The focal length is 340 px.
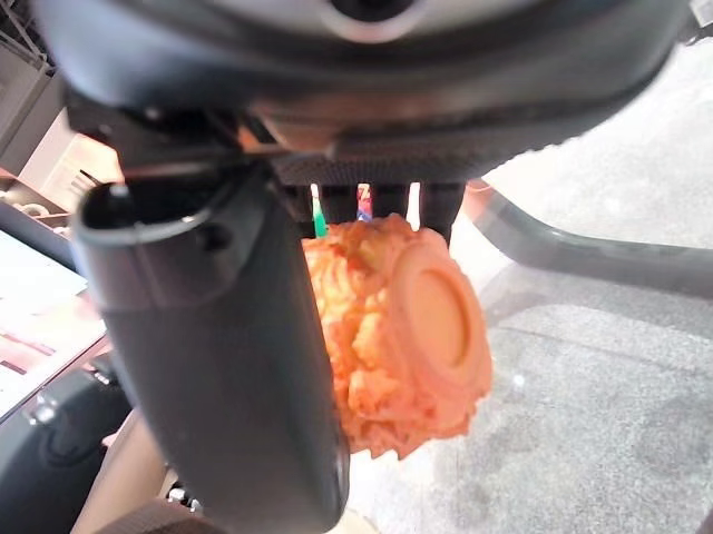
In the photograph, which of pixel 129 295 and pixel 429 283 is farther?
pixel 429 283

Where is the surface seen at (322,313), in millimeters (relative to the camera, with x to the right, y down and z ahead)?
(-9, 10, 96)

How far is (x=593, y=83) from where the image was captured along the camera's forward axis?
46 millimetres

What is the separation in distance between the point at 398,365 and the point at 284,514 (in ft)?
0.143

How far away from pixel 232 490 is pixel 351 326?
0.046 metres

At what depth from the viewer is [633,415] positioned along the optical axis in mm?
442

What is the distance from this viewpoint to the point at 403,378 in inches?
3.65

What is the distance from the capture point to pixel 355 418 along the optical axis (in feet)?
0.294

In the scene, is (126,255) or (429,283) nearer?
(126,255)

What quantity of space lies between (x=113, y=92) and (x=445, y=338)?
0.095 meters

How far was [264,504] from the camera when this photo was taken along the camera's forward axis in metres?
0.069

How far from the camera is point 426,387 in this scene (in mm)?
95

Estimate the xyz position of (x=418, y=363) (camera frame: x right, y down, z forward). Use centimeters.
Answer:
(1.8, 2.4, 9.5)

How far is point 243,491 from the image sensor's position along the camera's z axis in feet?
0.213

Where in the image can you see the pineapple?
(401, 334)

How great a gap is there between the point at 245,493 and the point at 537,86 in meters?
0.085

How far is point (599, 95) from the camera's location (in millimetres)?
48

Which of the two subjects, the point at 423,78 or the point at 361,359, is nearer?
the point at 423,78
